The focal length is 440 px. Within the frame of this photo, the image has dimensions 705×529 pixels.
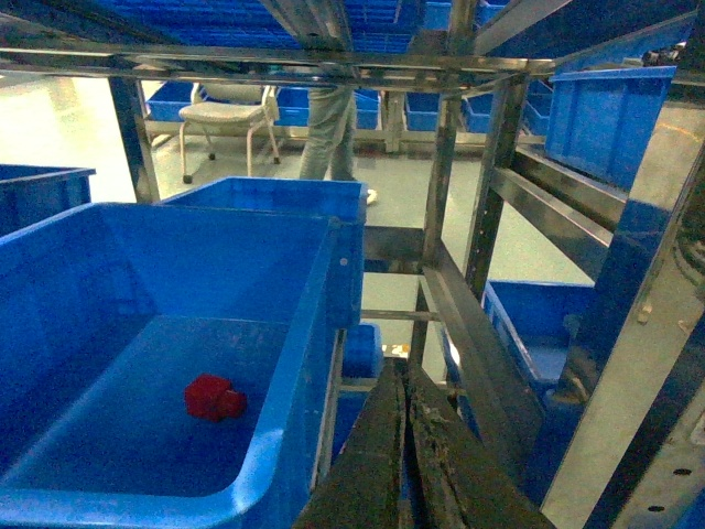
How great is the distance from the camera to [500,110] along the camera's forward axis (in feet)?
2.744

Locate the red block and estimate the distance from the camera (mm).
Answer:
(214, 398), 440 mm

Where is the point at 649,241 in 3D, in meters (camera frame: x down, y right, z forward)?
(-0.017, 0.146, 0.222)

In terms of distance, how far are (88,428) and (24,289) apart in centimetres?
15.8

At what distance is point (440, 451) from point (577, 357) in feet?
0.832

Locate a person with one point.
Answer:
(332, 121)

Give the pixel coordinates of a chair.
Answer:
(225, 117)

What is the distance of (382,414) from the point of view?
79 millimetres

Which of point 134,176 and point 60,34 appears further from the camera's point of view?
point 134,176

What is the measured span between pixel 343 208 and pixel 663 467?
0.795m

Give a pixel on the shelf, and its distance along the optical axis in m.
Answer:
(441, 186), 0.969 m

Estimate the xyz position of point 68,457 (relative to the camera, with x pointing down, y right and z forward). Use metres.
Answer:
(0.168, -0.268, 0.403)

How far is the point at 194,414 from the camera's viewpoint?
17.87 inches

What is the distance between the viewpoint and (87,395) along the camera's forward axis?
0.475 metres

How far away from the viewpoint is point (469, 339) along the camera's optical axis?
2.237 ft

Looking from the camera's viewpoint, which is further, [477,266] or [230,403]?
[477,266]

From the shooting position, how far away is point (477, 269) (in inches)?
39.78

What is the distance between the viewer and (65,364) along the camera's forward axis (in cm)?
51.6

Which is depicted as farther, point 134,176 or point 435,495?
point 134,176

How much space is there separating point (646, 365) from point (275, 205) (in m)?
0.870

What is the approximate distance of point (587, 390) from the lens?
0.274m
